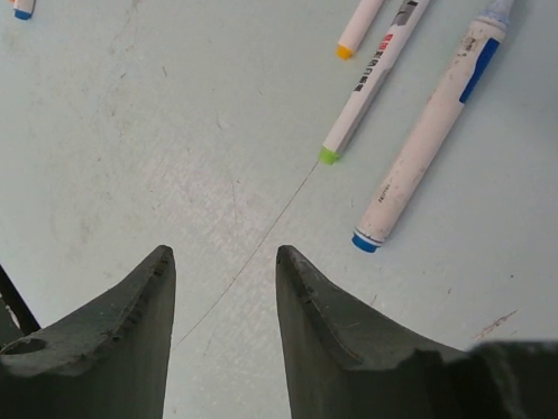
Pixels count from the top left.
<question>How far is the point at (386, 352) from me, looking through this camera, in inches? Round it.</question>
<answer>3</answer>
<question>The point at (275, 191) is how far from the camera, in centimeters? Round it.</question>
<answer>27</answer>
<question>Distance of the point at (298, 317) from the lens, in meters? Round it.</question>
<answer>0.10</answer>
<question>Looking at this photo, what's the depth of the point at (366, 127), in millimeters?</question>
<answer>248</answer>
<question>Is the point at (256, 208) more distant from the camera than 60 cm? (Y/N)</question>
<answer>N</answer>
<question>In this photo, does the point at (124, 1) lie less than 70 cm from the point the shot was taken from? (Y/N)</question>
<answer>Y</answer>
